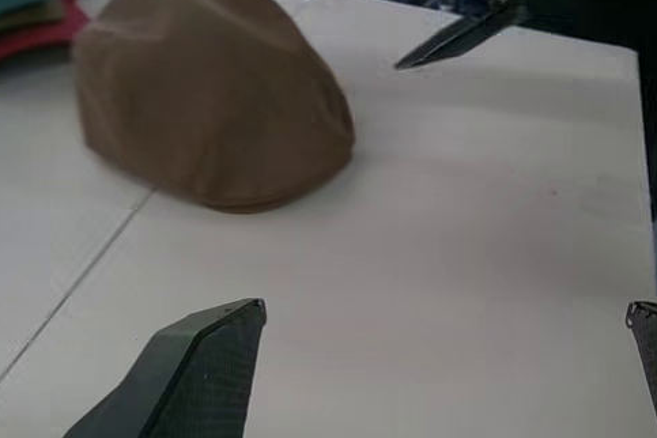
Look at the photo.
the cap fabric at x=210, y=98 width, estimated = 22.1 centimeters
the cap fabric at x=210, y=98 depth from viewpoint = 39.4 centimeters
